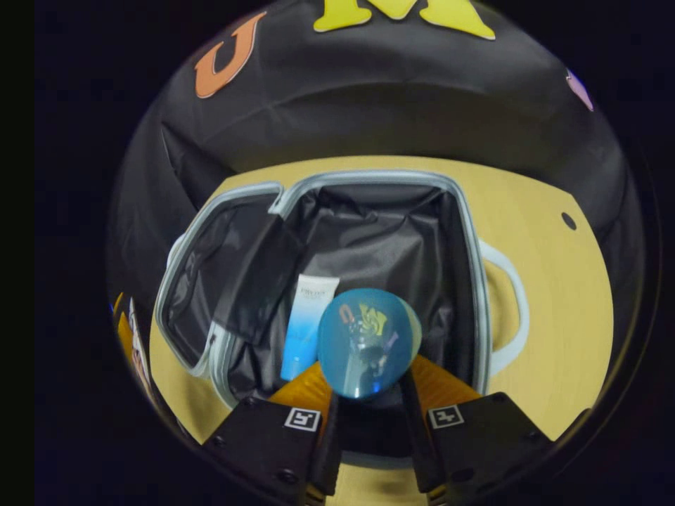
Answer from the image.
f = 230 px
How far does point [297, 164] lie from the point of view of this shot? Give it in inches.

about 22.6 inches

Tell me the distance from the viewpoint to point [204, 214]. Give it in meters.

about 0.374 meters

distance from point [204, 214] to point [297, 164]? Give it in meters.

about 0.314 meters

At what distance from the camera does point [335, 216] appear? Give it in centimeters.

about 33.4 centimeters

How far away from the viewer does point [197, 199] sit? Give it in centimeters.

about 91.6 centimeters

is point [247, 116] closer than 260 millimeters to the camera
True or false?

false

